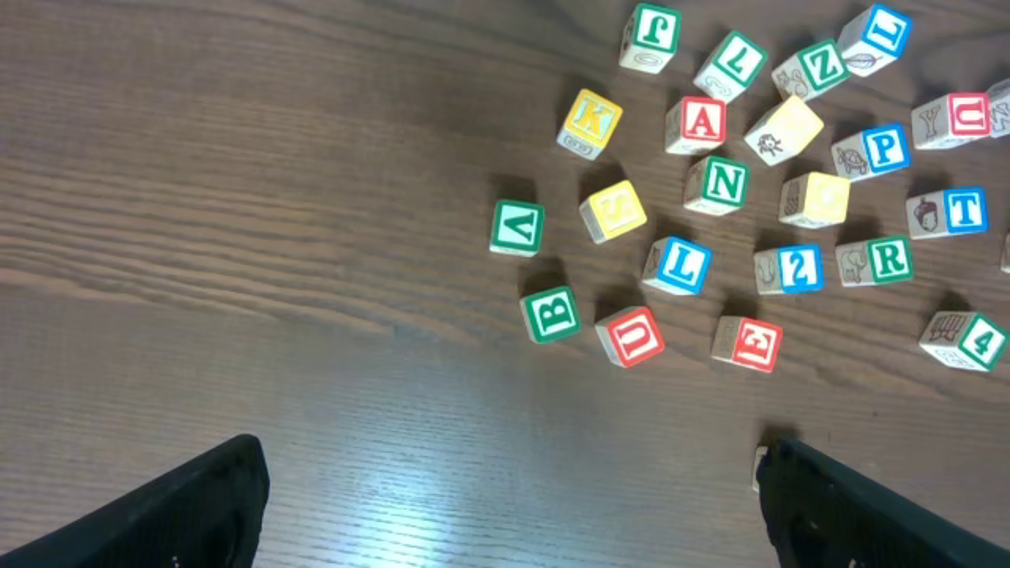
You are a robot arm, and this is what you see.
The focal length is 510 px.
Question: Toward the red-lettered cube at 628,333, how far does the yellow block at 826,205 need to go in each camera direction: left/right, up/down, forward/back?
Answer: left: 13.6 cm; down: 8.3 cm; back: 1.5 cm

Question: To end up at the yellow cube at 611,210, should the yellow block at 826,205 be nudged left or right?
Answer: left

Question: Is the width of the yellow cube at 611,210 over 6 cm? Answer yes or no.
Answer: no

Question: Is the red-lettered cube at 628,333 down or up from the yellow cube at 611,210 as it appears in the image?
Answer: down

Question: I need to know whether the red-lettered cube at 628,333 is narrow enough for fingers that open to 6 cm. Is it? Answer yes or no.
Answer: yes

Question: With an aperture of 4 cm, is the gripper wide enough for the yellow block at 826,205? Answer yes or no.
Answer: yes

